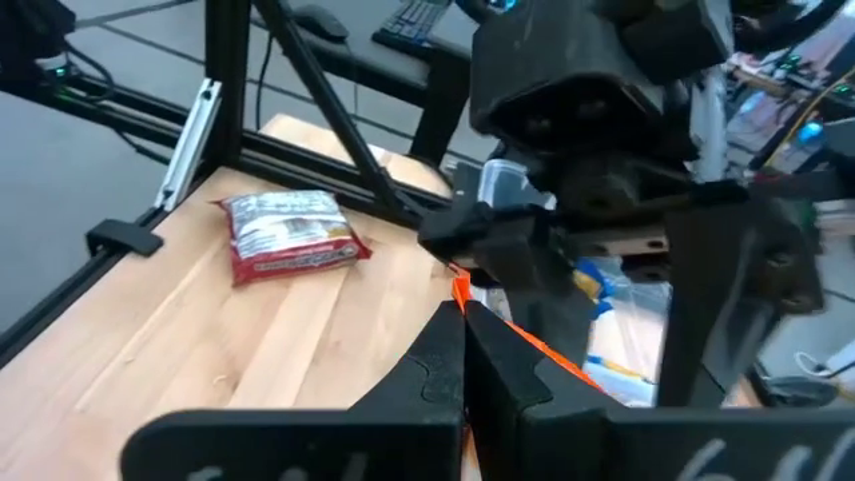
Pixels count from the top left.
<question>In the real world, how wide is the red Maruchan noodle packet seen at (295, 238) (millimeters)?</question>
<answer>My estimate is 120 mm.</answer>
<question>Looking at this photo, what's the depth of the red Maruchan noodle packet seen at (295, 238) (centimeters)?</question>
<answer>43.9 cm, roughly.</answer>
